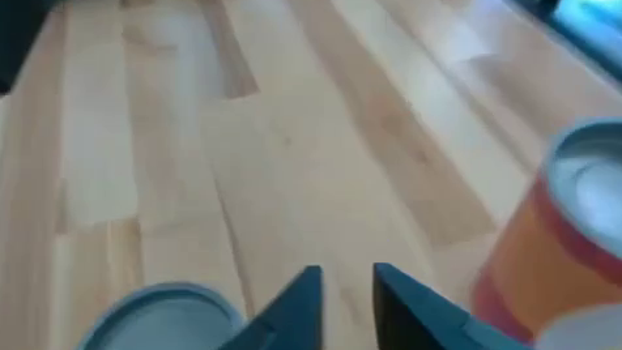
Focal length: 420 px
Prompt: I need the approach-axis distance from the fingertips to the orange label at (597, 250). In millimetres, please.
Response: 7 mm

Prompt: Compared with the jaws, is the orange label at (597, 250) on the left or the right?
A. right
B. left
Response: A.

